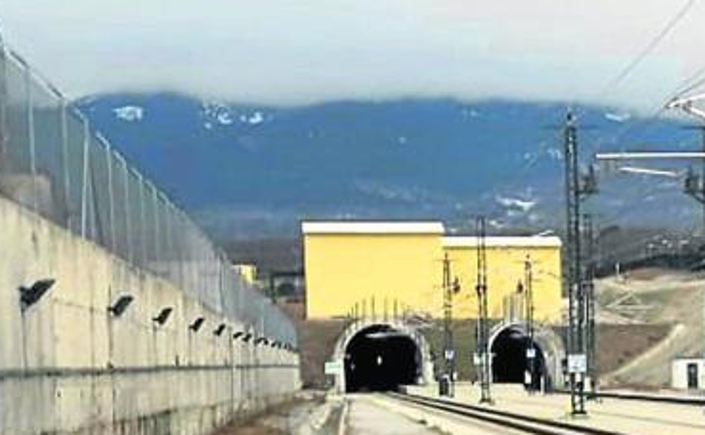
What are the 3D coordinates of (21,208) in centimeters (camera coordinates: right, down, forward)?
(-483, -12, 2408)

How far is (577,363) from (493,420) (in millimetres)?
5658

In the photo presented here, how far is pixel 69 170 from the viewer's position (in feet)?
100

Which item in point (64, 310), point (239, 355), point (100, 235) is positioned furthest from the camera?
point (239, 355)

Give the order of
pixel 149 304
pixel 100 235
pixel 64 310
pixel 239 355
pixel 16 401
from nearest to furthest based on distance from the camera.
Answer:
pixel 16 401
pixel 64 310
pixel 100 235
pixel 149 304
pixel 239 355

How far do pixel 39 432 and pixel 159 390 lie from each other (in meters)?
15.2

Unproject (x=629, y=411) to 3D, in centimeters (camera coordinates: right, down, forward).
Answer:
(1231, 862, 7267)

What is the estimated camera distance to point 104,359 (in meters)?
31.5

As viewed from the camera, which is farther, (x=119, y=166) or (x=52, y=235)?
(x=119, y=166)

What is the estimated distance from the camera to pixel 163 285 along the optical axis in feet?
142

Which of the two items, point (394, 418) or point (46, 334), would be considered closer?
point (46, 334)

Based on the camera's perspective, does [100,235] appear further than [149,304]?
No

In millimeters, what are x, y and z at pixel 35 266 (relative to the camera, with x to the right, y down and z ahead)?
(-4807, 739, 24934)

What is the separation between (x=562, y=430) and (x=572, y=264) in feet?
73.2

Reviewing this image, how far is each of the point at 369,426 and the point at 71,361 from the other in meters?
34.5

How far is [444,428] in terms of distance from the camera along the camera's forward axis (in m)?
57.3

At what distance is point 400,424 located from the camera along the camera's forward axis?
62.3 metres

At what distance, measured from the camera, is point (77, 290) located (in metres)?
28.9

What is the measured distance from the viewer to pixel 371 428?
59409 mm

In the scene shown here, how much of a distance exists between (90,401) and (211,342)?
26.7 metres

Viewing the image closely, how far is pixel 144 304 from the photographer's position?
3858cm

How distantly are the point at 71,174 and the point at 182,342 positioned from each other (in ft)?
53.4

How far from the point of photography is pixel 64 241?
27.7 metres
